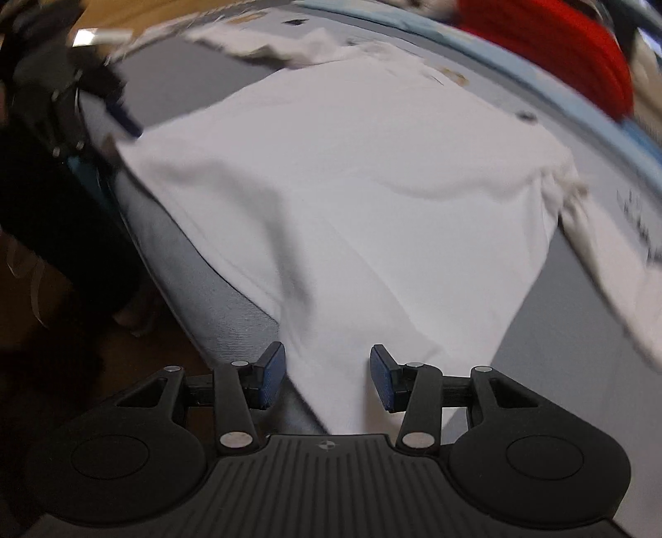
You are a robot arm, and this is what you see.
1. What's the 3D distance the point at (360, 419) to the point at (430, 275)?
0.124 metres
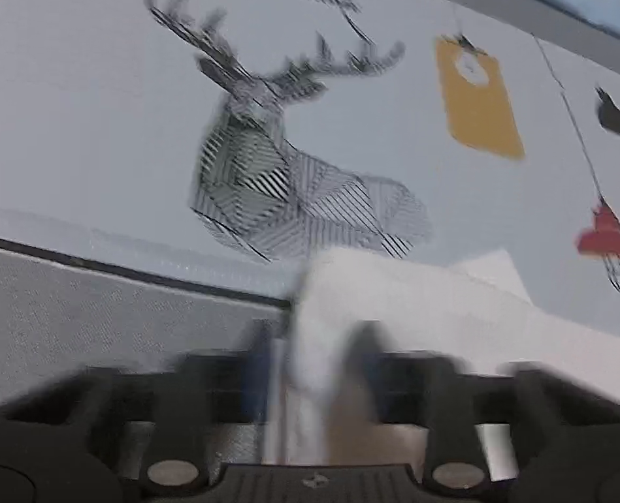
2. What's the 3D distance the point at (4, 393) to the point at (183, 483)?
0.147 metres
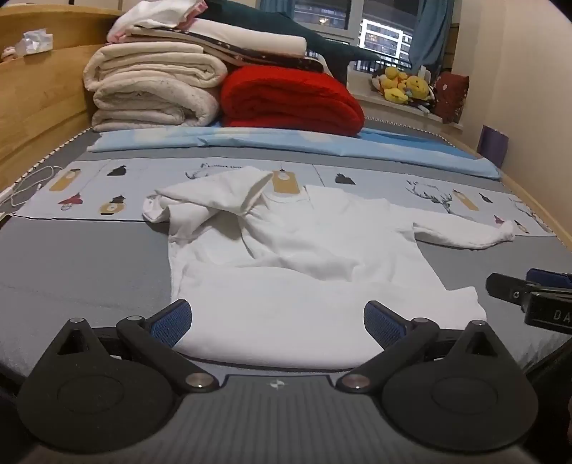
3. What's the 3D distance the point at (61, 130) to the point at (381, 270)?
1.149 metres
